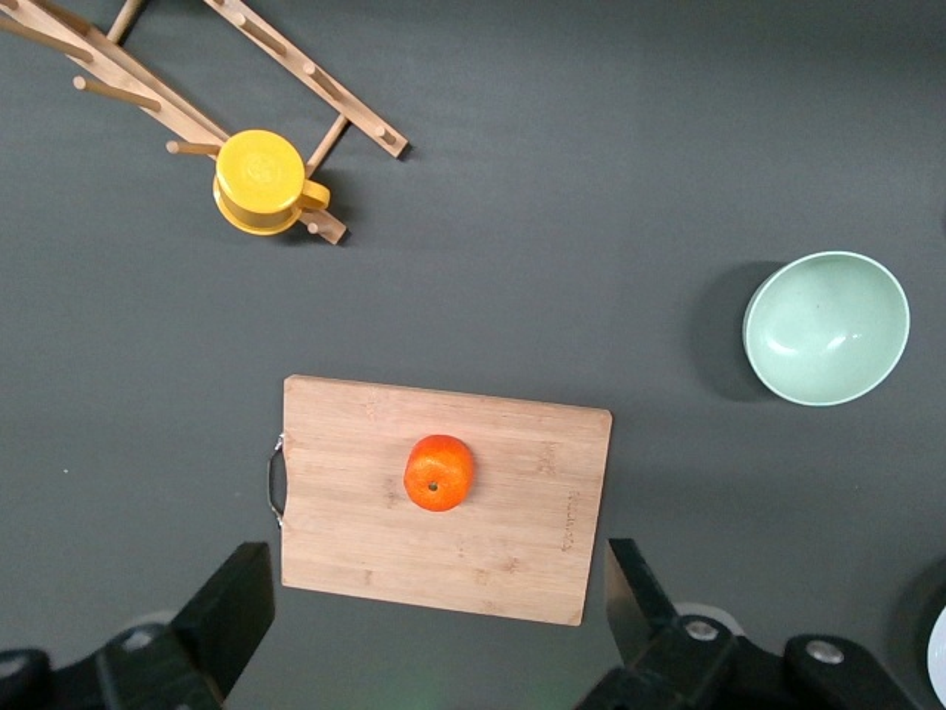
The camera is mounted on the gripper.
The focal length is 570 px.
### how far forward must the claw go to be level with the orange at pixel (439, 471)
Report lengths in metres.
0.360

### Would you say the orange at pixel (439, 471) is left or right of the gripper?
left

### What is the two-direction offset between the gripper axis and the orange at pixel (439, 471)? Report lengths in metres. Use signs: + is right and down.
[-0.025, 0.071]

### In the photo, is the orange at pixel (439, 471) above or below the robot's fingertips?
above

